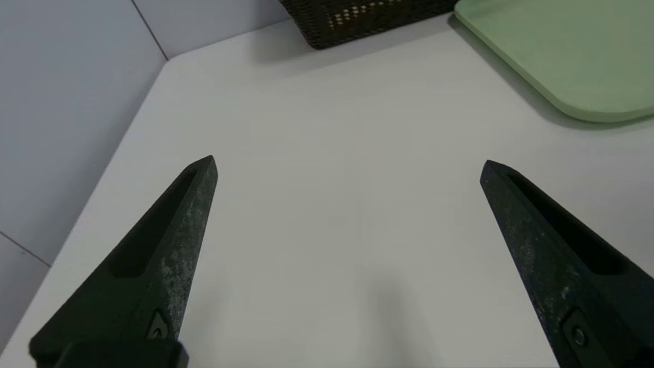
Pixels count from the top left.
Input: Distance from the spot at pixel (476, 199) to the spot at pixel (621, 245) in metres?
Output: 0.075 m
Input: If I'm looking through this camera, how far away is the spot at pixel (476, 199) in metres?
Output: 0.229 m
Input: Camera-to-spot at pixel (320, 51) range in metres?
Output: 0.454 m
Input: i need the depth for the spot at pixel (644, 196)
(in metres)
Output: 0.200 m
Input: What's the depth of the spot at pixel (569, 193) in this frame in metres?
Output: 0.214 m
